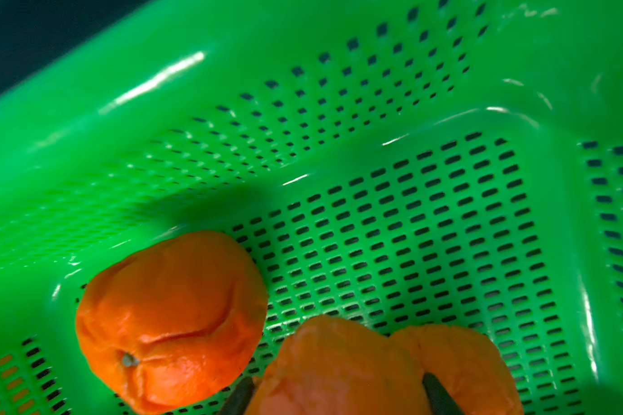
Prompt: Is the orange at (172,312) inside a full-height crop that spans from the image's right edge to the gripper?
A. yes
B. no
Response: B.

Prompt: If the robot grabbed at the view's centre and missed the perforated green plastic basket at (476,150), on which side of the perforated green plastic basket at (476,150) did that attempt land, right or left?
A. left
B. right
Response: A.

